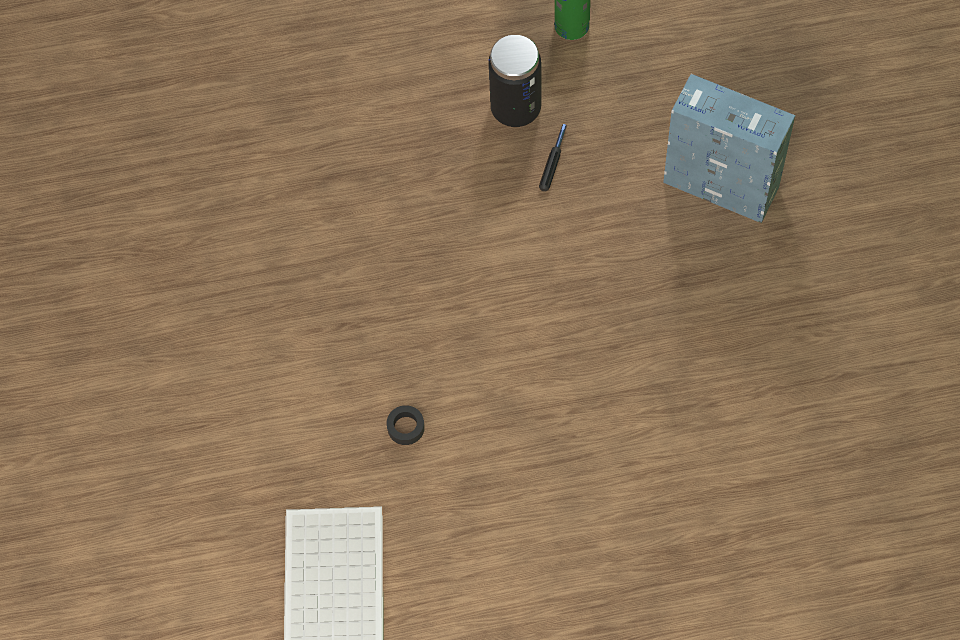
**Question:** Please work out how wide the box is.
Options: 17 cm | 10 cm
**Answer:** 17 cm

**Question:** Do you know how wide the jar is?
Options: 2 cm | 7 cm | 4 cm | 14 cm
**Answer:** 7 cm

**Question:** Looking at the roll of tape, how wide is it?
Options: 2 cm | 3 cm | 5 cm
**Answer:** 5 cm

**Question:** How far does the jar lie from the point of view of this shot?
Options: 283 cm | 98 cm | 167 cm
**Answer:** 283 cm

